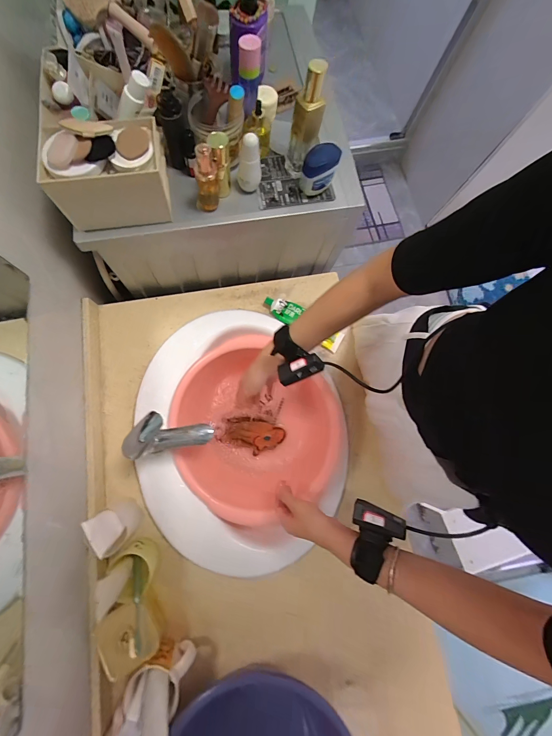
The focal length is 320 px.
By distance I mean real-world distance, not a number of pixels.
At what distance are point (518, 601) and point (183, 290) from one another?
77.5 centimetres

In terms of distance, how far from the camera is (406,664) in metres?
0.728

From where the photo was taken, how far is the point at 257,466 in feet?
2.531

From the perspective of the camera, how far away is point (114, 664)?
0.551 metres

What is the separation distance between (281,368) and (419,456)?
0.788 ft

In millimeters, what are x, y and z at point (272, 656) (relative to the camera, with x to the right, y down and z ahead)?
(-15, 533, 659)

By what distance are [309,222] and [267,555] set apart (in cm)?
67.1

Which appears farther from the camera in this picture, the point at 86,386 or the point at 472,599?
the point at 86,386

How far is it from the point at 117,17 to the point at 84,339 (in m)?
0.629

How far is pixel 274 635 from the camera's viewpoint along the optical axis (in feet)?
2.217

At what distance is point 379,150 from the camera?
1683 mm

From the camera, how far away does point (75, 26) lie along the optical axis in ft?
1.746

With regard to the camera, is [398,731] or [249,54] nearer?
[249,54]

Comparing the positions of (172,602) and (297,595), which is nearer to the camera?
(172,602)

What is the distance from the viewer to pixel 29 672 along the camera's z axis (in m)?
0.569

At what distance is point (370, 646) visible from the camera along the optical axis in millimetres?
715

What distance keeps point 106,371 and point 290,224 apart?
1.722ft

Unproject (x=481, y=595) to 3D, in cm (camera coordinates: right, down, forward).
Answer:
(22.3, 24.5, 40.7)

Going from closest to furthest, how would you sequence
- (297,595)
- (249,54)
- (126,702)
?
(249,54)
(126,702)
(297,595)

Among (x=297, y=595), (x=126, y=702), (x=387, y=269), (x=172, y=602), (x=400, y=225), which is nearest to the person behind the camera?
(x=387, y=269)

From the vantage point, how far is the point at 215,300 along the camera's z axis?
0.763m

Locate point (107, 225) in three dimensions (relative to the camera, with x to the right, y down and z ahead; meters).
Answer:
(-0.310, -0.265, 0.521)

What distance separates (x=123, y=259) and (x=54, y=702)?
2.643 ft
